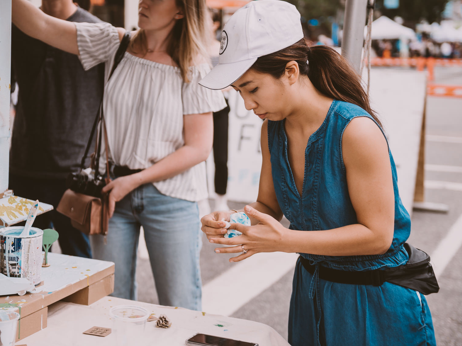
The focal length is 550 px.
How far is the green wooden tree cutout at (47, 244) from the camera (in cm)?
197.9
